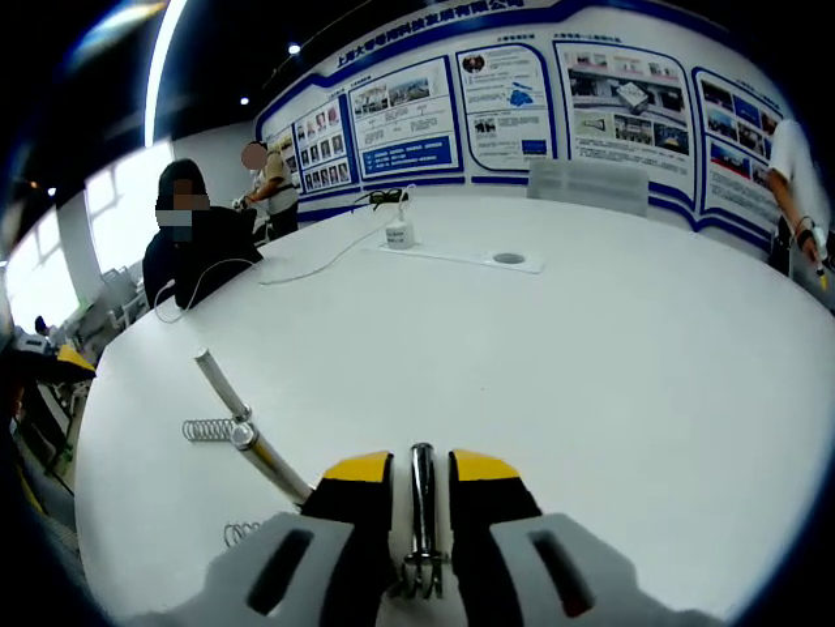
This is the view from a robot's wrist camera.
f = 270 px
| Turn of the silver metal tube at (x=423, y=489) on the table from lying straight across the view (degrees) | 89 deg |
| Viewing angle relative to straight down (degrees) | 60 deg |
